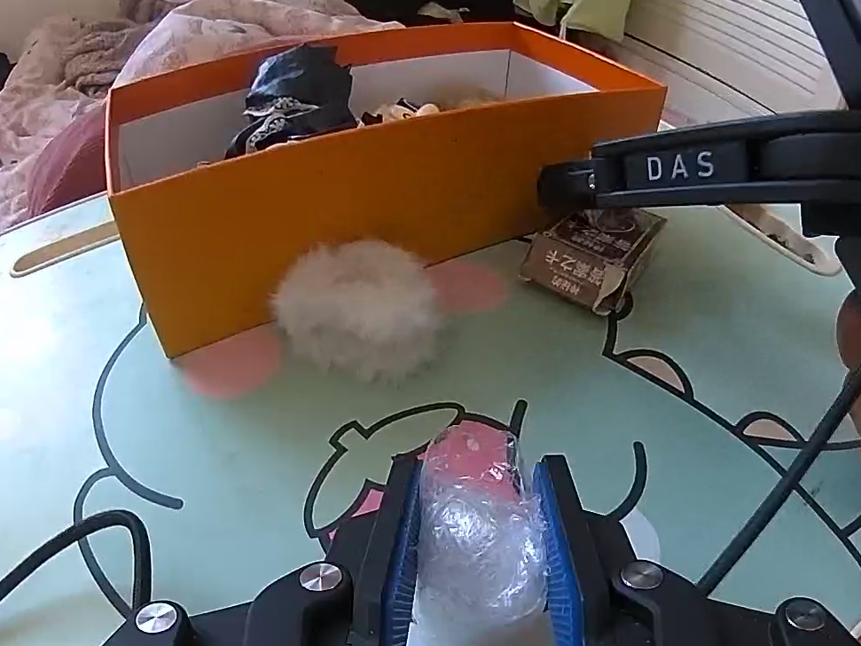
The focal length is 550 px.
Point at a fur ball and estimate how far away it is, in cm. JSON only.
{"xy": [355, 307], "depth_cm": 16.1}
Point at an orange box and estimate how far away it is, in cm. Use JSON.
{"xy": [212, 235], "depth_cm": 15.5}
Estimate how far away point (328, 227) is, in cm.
17.9
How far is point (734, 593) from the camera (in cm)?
12.8
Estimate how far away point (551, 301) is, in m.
0.213
